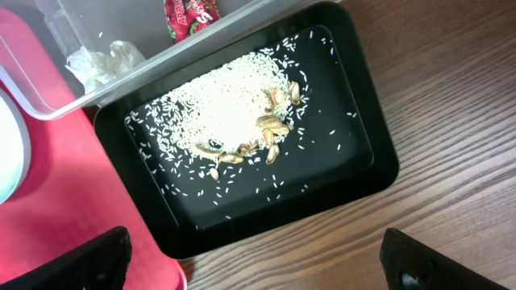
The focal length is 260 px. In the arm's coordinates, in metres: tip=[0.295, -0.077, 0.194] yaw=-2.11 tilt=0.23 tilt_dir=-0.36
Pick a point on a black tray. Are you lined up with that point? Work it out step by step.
Black tray: at (348, 173)
Spot straight below the gripper: (263, 140)
Error right in the image: about 0.097 m
Error up in the image: about -0.038 m
Image right, in the arm's axes = (cos(yaw), sin(yaw)) = (cos(-2.11), sin(-2.11)) = (-0.513, -0.858)
Image up, in the arm's axes = (-sin(yaw), cos(yaw)) = (0.858, -0.513)
Move = error right * image right + error up * image up = 0.097 * (-0.513, -0.858) + (-0.038) * (0.858, -0.513) = (-0.082, -0.064) m
New position = tip + move = (0.295, -0.077) + (-0.082, -0.064) = (0.213, -0.141) m
Distance to move = sqrt((-0.082)^2 + (-0.064)^2) = 0.104 m
Lined up (within 0.02 m)? 0.104 >= 0.02, so no
